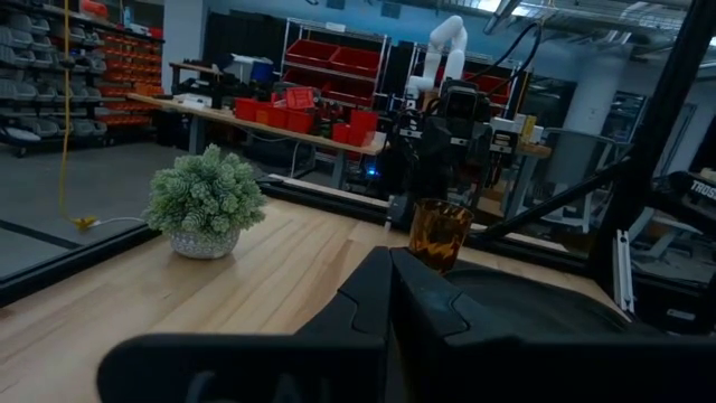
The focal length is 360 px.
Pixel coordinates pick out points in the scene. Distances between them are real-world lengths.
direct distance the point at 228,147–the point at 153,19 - 2.29 metres
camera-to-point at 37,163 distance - 3.17 metres
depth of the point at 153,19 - 4.57 metres
